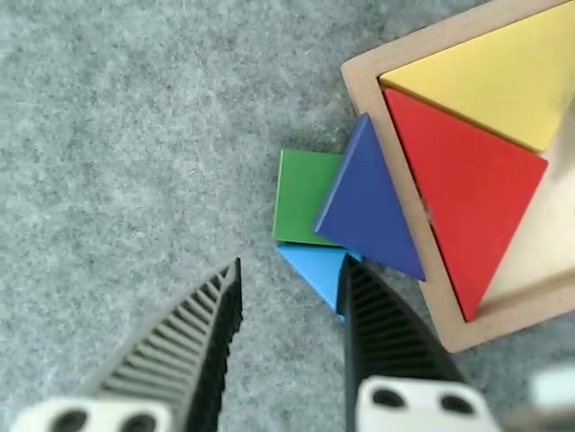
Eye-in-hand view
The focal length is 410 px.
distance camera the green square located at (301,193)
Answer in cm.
Close to 15.3cm.
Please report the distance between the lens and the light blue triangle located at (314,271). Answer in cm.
The light blue triangle located at (314,271) sits about 15.6cm away.
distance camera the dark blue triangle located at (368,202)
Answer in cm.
The depth is 14.7cm.
